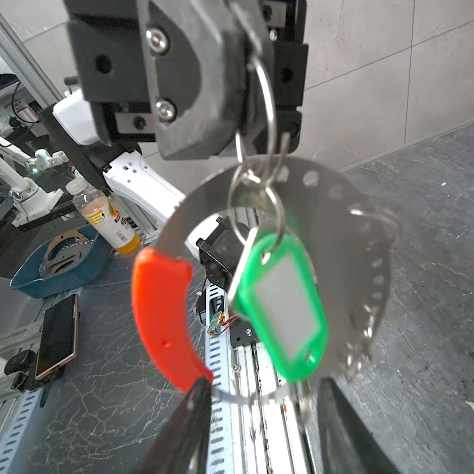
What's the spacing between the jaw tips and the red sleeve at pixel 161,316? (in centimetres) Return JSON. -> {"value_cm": 4.4}
